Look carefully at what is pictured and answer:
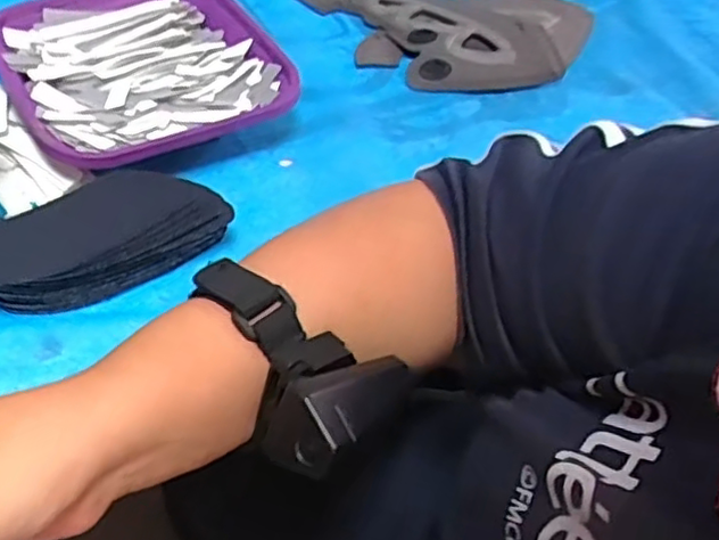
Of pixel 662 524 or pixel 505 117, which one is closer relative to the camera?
pixel 662 524

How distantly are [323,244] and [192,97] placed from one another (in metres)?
0.216

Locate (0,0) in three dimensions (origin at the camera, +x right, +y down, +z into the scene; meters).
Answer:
(-0.300, -0.226, 0.584)

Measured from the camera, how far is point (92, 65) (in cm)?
50.9

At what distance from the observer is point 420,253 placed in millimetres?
332

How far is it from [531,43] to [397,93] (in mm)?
135

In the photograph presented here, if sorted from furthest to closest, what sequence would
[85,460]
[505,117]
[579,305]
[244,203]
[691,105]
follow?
1. [691,105]
2. [505,117]
3. [244,203]
4. [579,305]
5. [85,460]

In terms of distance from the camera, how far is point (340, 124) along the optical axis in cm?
54.0

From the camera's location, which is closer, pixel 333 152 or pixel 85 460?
pixel 85 460

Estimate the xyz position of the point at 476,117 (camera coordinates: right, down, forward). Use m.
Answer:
(0.084, -0.114, 0.586)

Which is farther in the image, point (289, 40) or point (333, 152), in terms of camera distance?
point (289, 40)

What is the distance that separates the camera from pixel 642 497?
278 mm

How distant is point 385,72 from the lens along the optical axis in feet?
1.983

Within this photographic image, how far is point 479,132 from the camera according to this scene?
0.572 metres

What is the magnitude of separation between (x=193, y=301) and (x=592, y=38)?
0.517 m

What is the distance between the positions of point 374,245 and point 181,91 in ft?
0.774

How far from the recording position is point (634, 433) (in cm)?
30.0

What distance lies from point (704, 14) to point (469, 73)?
0.286m

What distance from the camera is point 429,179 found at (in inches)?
14.53

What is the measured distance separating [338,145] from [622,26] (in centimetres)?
33.2

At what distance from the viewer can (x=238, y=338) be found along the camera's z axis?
284 mm

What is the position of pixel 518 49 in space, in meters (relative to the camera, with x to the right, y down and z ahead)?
(0.123, -0.177, 0.638)

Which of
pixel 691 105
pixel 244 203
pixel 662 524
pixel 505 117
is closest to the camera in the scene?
pixel 662 524
